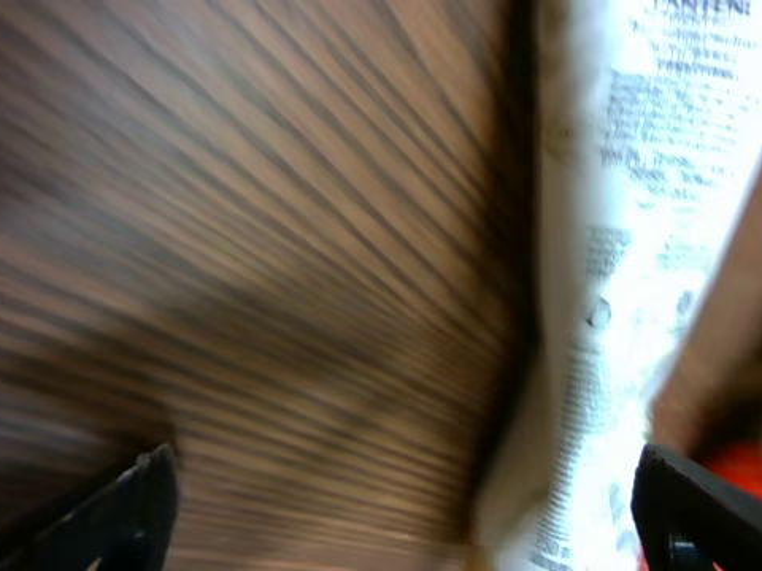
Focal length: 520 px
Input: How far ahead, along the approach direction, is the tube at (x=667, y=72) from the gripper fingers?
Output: about 1.6 in
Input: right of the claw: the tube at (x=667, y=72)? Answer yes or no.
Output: yes
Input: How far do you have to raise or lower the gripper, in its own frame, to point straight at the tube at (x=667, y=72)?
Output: up: 2.6 in
